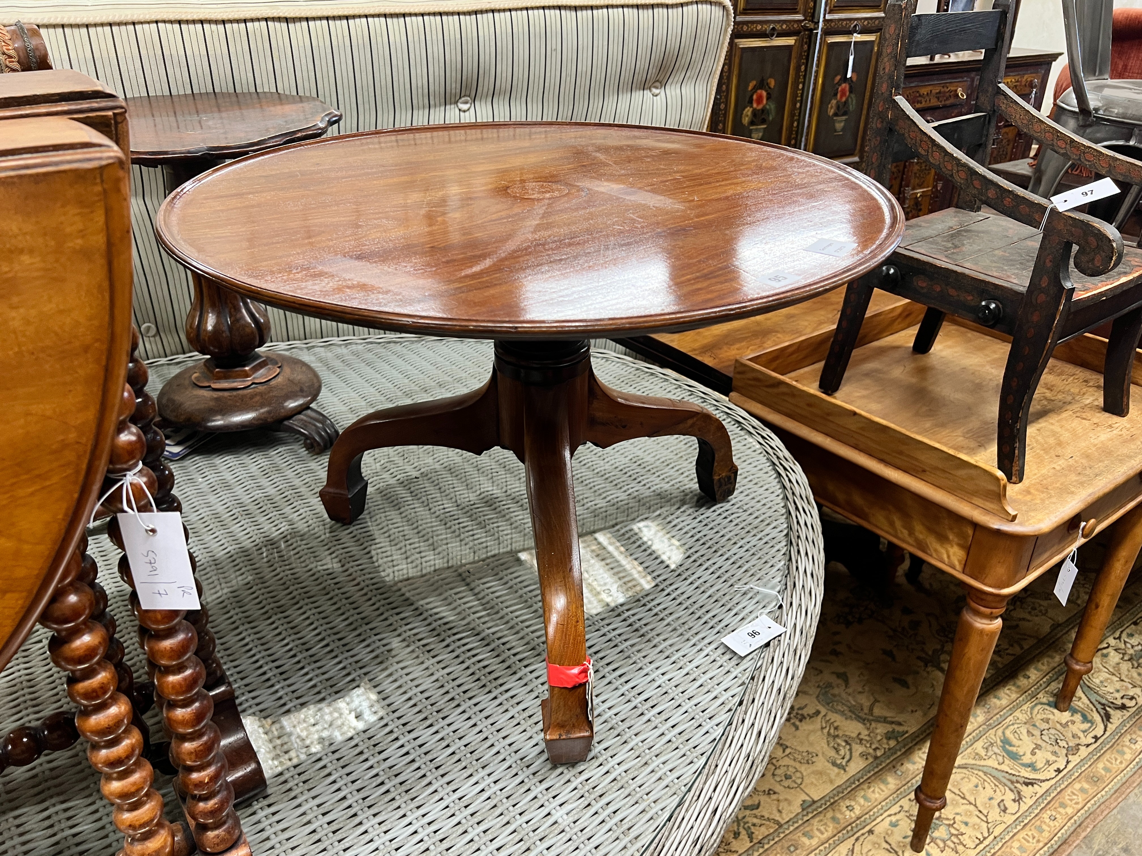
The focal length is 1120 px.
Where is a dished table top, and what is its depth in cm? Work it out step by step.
Location: (528, 226)
Opposite edges: (157, 226), (899, 226)
Span in the image = 899 − 157 = 742 px
Real span ≈ 83.0 cm
Depth = focal length × real span / span in the image = 1120 × 83.0 / 742 = 125.3 cm
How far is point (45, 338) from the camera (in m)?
0.813
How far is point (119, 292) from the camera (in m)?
0.831
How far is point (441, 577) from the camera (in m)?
1.564
